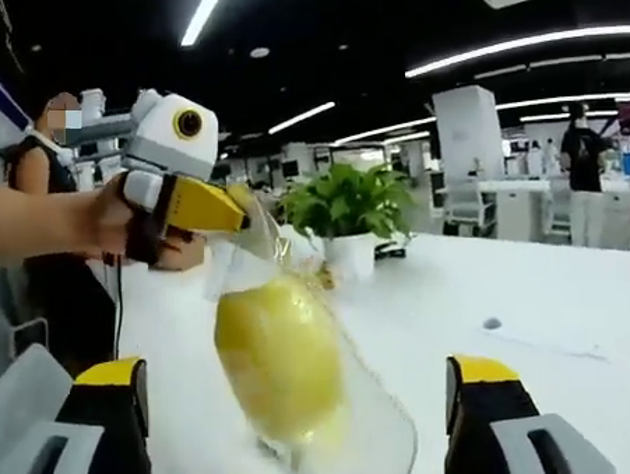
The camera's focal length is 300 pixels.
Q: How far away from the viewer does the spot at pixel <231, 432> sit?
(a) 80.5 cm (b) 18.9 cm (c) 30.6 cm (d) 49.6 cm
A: (c) 30.6 cm
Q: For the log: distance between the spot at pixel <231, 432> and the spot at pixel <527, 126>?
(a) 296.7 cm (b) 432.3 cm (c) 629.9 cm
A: (c) 629.9 cm
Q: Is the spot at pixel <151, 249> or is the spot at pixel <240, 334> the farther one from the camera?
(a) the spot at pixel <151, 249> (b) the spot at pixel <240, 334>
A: (a) the spot at pixel <151, 249>
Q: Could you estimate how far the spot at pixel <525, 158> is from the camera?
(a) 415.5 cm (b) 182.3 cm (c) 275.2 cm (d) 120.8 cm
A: (a) 415.5 cm
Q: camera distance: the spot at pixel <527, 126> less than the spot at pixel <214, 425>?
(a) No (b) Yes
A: (a) No
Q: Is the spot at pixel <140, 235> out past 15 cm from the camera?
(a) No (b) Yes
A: (b) Yes
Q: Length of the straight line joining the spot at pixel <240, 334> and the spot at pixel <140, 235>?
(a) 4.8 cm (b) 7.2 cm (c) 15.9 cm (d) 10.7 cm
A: (c) 15.9 cm
